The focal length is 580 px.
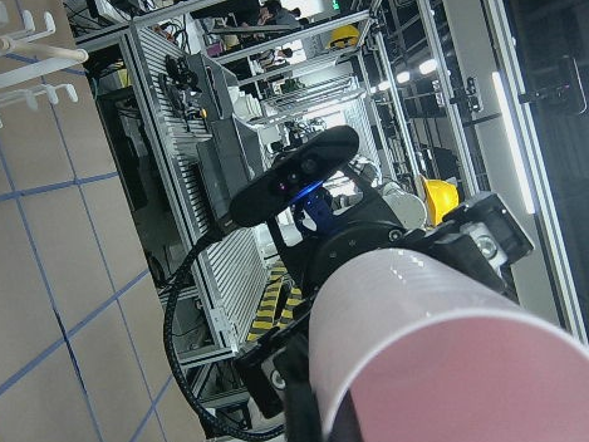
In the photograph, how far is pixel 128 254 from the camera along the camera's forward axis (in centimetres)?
128.6

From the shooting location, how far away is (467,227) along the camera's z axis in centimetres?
23.4

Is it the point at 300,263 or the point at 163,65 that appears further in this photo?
the point at 163,65

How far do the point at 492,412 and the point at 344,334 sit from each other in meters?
0.07

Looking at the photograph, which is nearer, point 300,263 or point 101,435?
point 300,263

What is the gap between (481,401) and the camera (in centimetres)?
19.0

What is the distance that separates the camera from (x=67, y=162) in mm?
1105

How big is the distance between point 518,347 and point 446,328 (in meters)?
0.03

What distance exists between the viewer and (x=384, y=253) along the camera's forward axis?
20.5 centimetres

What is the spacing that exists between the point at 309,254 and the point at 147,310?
105.7 cm

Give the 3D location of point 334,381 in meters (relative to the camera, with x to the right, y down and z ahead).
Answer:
(0.010, 0.038, 0.140)

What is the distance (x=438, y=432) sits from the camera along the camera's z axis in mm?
197

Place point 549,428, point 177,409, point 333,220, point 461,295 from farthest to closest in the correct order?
point 177,409
point 333,220
point 549,428
point 461,295

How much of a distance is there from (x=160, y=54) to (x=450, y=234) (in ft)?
6.92

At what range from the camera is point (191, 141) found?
89.21 inches

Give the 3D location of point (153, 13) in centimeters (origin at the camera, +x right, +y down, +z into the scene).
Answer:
(-47.6, -70.5, 194.6)

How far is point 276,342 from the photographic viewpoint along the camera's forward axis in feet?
0.81

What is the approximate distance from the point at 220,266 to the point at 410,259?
2.05 meters

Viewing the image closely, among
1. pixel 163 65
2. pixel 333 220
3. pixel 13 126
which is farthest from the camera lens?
pixel 163 65

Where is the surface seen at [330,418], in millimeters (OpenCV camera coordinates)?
(8, 46, 136)

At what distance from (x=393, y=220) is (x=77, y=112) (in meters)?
1.07

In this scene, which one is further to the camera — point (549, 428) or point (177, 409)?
point (177, 409)

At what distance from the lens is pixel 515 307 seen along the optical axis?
0.462ft
